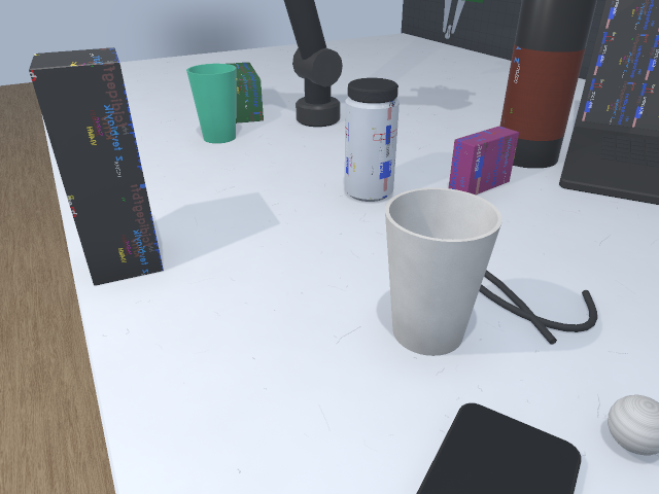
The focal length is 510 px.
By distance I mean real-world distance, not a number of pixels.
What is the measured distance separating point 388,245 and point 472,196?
7.7 cm

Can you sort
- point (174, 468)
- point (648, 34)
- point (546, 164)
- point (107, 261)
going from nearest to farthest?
1. point (174, 468)
2. point (107, 261)
3. point (546, 164)
4. point (648, 34)

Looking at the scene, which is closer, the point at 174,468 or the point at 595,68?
the point at 174,468

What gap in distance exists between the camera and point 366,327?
0.433m

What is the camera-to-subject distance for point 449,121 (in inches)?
35.19

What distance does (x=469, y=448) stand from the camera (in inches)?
12.68

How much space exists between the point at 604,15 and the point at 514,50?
0.822 ft

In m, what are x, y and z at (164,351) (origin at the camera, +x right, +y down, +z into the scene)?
(-0.132, 0.083, 0.409)

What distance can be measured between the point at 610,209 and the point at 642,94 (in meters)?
0.303

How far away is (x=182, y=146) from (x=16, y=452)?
92.6 centimetres

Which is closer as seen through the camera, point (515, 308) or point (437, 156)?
point (515, 308)

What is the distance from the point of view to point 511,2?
1.261m

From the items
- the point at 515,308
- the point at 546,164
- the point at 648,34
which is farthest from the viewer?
the point at 648,34

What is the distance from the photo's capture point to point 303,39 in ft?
2.644

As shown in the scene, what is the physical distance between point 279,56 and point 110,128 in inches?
40.59

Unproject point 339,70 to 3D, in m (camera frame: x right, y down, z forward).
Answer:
(0.016, -0.290, 0.844)

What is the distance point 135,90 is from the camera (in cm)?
108.2

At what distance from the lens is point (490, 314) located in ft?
1.466

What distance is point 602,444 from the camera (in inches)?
13.15

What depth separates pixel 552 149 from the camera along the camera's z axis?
70.8cm

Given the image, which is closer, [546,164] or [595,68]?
[546,164]

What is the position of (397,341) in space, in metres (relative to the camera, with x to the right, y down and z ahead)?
(0.056, 0.077, 0.418)

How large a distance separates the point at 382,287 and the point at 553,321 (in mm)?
149
